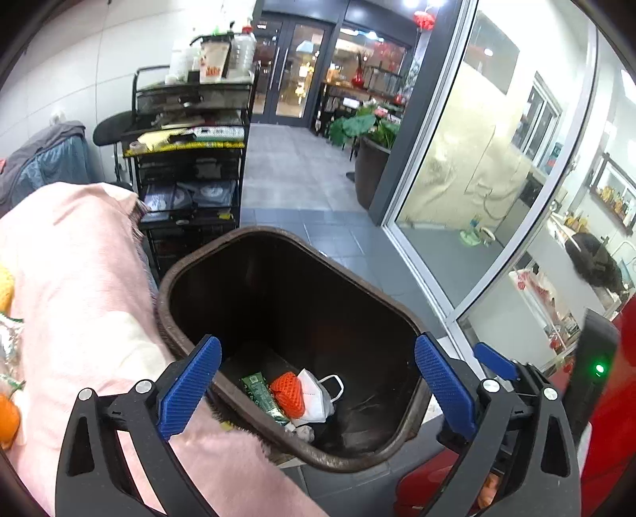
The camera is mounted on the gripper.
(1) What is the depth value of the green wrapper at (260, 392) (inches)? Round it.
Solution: Around 16 in.
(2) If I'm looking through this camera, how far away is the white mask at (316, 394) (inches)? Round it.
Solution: About 16 in.
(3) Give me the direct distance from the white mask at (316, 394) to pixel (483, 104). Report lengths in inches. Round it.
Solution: approx 71 in
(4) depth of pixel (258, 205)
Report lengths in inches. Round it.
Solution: 70 in or so.
